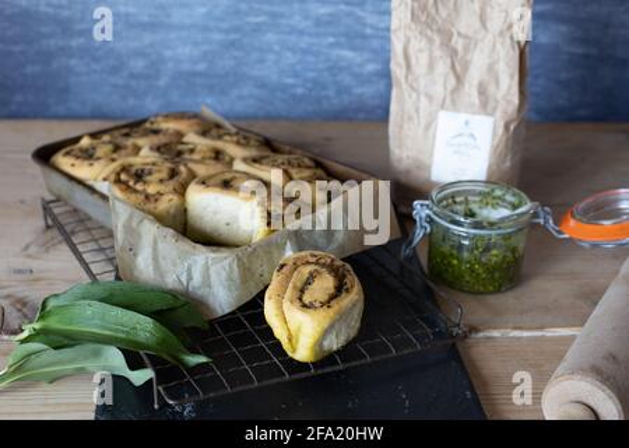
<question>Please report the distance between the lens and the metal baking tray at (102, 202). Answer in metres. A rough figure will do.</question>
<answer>1.09</answer>
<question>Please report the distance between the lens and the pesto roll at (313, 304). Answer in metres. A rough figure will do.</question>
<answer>0.92</answer>
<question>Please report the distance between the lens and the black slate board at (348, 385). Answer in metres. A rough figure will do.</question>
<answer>0.92</answer>
